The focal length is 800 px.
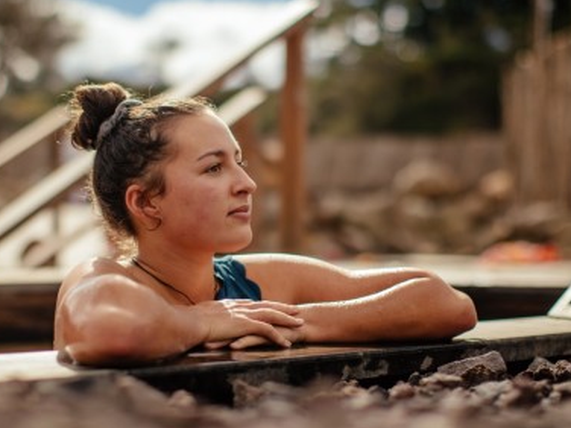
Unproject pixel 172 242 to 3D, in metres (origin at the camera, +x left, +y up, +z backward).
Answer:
(0.32, -0.08, -2.23)

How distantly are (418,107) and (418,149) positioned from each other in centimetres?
422

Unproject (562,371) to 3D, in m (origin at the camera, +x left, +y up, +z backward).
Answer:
(-0.69, -0.39, -2.04)

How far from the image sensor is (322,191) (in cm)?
1713

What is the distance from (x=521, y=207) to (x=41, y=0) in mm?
20095

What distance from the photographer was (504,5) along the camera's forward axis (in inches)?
794

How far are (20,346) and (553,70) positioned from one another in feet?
27.1

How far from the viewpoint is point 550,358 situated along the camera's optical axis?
7.54 feet

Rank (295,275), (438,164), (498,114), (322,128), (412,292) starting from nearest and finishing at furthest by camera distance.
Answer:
1. (412,292)
2. (295,275)
3. (438,164)
4. (498,114)
5. (322,128)

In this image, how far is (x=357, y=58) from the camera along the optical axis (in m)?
22.2

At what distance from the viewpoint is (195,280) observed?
2.27 metres

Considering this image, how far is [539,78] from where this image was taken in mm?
10614

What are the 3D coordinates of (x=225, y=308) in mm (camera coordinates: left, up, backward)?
(150, -236, -1990)

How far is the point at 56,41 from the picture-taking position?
27.2 meters

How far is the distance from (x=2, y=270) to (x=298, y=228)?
1.85 metres

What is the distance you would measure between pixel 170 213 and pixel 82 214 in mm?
9619

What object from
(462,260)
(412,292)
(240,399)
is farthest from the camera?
(462,260)

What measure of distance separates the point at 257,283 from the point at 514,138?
9.91 m

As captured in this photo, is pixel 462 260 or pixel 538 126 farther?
pixel 538 126

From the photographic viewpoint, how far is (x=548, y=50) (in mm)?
10489

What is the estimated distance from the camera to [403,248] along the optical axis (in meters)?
11.4

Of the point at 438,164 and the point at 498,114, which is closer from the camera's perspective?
the point at 438,164

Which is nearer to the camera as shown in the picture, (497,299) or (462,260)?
(497,299)
